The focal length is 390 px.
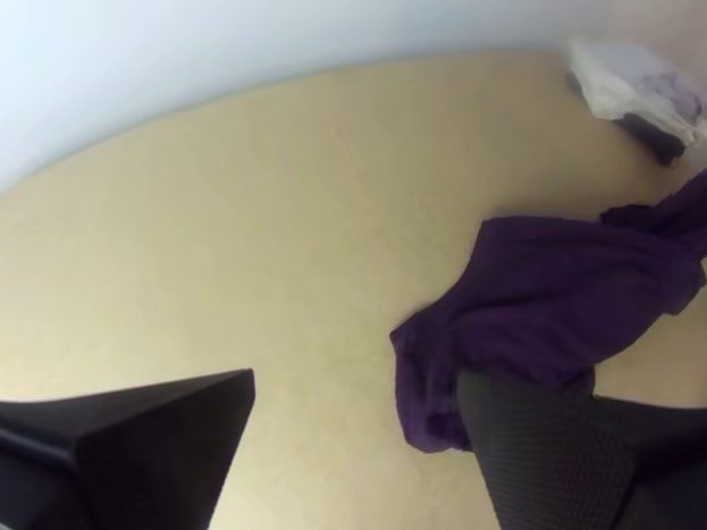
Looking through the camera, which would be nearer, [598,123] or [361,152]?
[361,152]

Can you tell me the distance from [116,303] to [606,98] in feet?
2.614

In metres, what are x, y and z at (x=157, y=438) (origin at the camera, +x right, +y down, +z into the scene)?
(-0.037, 0.032, 0.062)

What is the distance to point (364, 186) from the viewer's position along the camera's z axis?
437 mm

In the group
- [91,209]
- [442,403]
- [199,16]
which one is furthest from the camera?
[199,16]

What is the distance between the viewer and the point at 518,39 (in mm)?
771

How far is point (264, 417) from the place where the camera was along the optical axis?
304 millimetres

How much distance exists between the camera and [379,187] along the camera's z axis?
1.437 ft

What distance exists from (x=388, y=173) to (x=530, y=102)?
0.328 meters

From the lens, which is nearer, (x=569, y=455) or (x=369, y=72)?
(x=569, y=455)

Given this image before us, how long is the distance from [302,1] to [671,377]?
0.748 m

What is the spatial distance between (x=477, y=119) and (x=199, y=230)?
0.408 meters

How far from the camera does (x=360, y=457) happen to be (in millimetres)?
294

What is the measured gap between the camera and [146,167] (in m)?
0.433

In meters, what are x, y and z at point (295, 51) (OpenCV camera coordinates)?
(-0.099, -0.369, 0.600)

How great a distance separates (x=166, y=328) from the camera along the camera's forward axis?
1.099ft

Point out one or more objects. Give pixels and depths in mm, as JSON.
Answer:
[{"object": "shirt", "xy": [541, 296], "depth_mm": 336}]

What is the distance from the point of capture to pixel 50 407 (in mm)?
51
